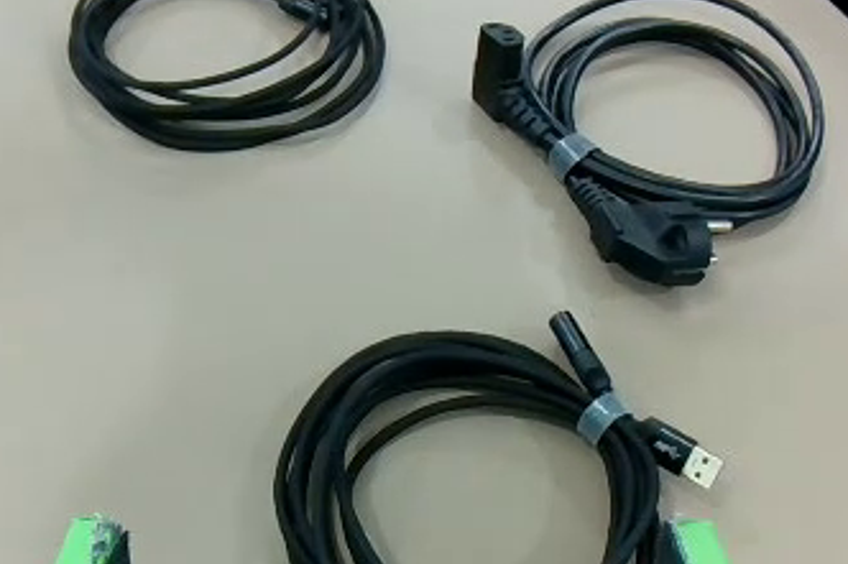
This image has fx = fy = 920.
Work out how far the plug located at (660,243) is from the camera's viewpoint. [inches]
14.1 in, roughly.
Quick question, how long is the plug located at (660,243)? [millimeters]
That's around 52 mm.
